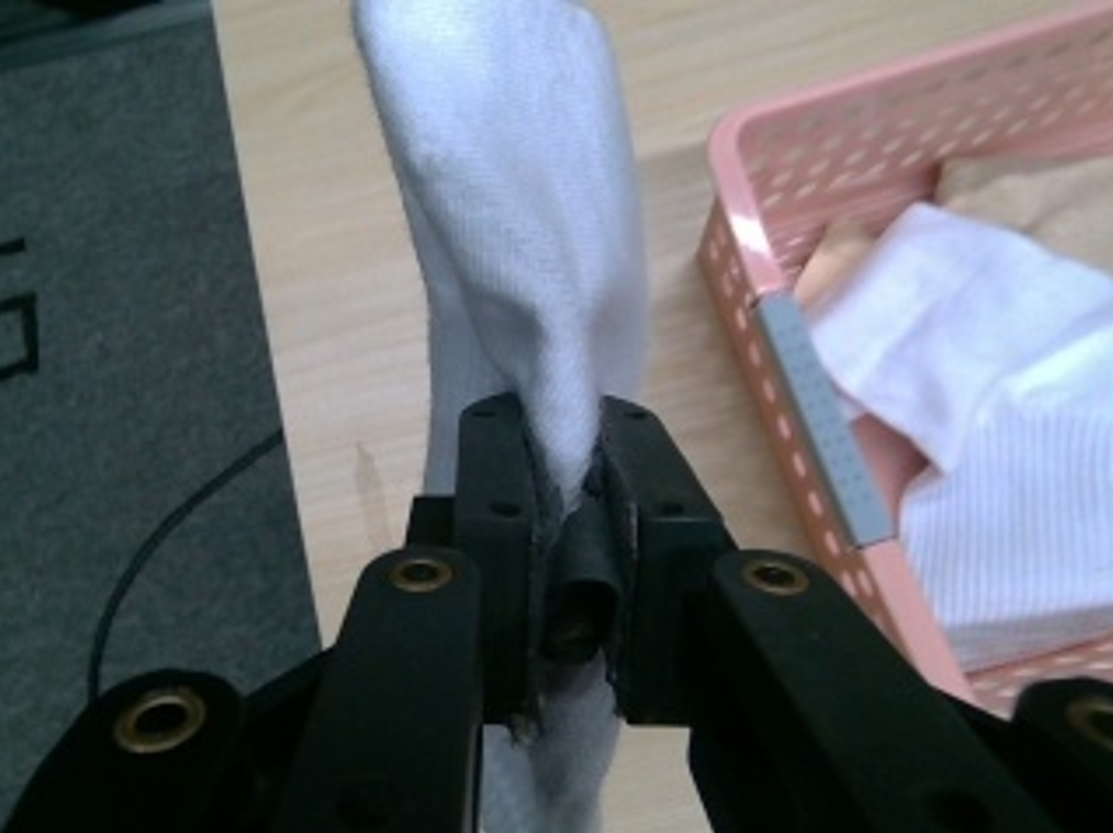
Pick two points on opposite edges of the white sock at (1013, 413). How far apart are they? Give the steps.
Physical size ≈ 16.3 cm
Endpoints: (921, 207), (1109, 629)
Size in pixels = sqrt((1109 - 921)^2 + (629 - 207)^2) = 462 px
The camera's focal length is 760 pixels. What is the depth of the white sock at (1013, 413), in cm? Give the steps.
Depth = focal length * physical size / size in pixels = 760 * 16.3 / 462 = 26.8 cm
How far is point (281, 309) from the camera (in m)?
0.335
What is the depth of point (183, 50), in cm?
115.8
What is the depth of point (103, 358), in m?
1.035
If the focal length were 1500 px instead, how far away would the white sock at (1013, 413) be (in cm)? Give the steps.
Depth = focal length * physical size / size in pixels = 1500 * 16.3 / 462 = 52.9 cm
